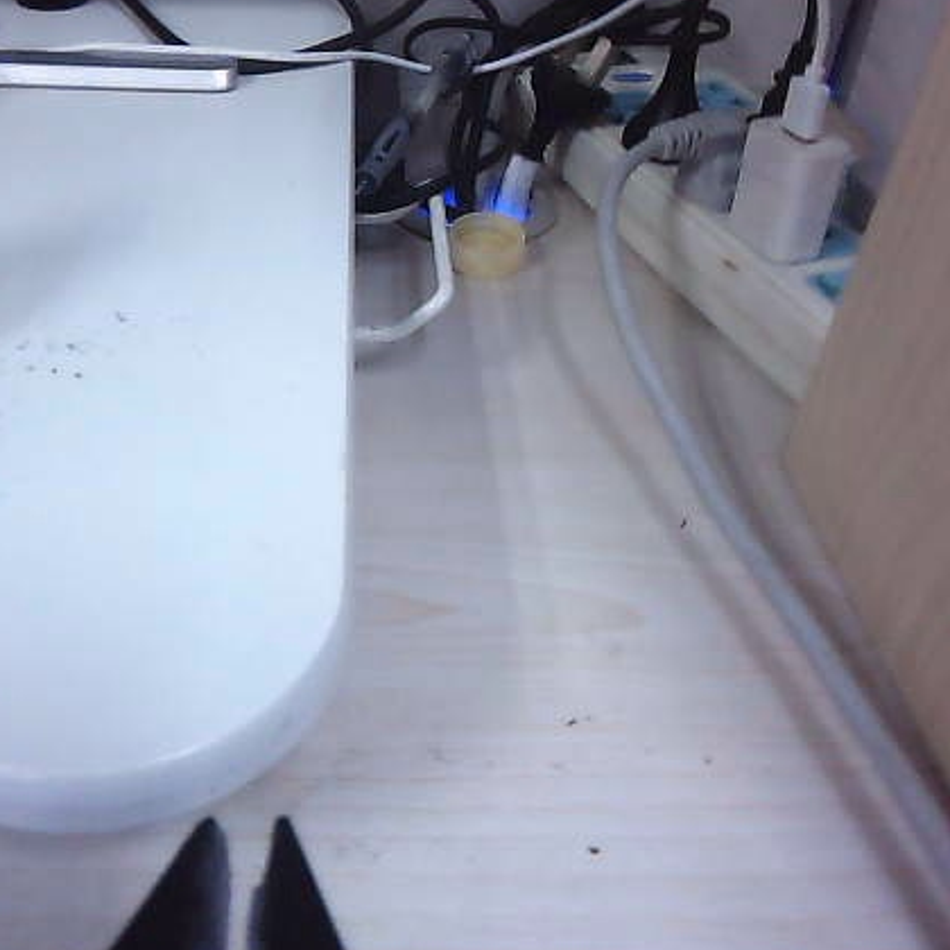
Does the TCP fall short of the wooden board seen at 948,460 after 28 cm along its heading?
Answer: no
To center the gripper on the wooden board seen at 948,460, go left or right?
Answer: right
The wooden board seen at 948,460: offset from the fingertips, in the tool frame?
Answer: 14.2 cm right, 4.7 cm down, 13.7 cm forward
